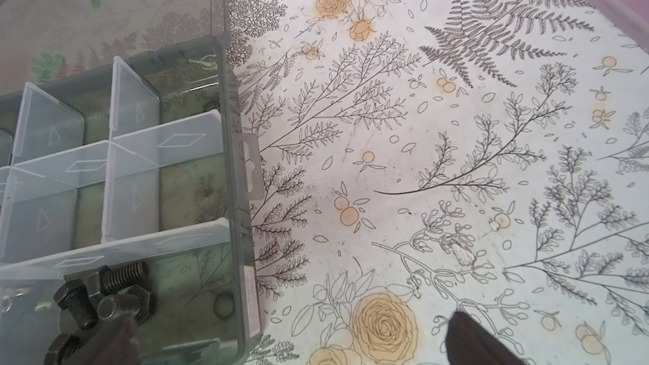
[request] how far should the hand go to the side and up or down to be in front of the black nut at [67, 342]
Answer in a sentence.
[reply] In its own frame, the gripper should go toward the black nut at [67, 342] by 146mm left and 104mm down.
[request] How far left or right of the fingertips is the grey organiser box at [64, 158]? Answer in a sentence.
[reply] Measured sideways from the fingers, the position of the grey organiser box at [64, 158] is 156mm left.
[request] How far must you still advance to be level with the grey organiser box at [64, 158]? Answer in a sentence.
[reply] The remaining forward travel before the fingers are even with the grey organiser box at [64, 158] is 126mm.
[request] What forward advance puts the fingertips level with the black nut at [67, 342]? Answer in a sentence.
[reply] Along the tool axis, the black nut at [67, 342] sits beyond the tool tip by 68mm.
